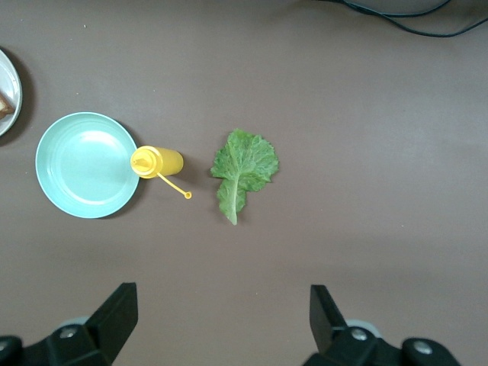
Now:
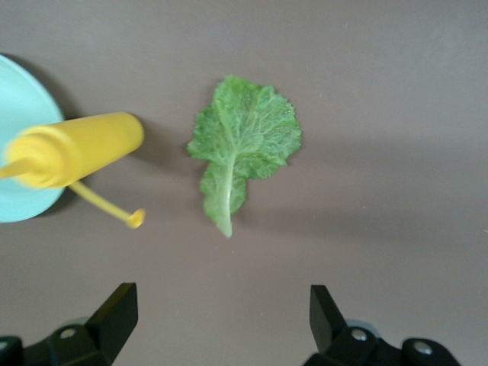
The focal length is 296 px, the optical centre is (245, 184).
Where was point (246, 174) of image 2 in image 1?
[246, 187]
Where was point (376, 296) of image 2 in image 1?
[337, 277]
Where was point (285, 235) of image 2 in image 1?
[271, 230]
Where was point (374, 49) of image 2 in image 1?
[316, 115]
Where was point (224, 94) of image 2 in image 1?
[233, 138]
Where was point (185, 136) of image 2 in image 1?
[209, 165]
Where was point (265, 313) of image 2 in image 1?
[260, 292]
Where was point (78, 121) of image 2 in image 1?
[158, 147]
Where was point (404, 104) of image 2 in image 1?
[338, 145]
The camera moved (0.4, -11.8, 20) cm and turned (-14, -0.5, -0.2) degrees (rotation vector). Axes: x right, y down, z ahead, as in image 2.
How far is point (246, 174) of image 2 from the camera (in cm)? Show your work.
Same point in image 1: (246, 187)
Lens distortion: small
Without the rotation = (246, 187) rotated by (14, 0.5, 0.2) degrees = (249, 113)
Parallax in y = 113 - 174 = -61 px
Pixels from centre = 113 - 184 = -71 px
Depth = (focal length * move down - pixels from centre * move ahead) / parallax = (296 * (-11.8) - (-71) * 20) / (-61) = (-3492.8 - (-1420)) / (-61) = -2072.8 / (-61) = 34.0 cm
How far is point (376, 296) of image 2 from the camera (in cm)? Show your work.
Same point in image 1: (337, 277)
Lens distortion: small
Without the rotation = (337, 277) rotated by (14, 0.5, 0.2) degrees = (335, 202)
Parallax in y = 202 - 296 = -94 px
Pixels from centre = 202 - 184 = 18 px
Depth = (focal length * move down - pixels from centre * move ahead) / parallax = (296 * (-11.8) - 18 * 20) / (-94) = (-3492.8 - 360) / (-94) = -3852.8 / (-94) = 41.0 cm
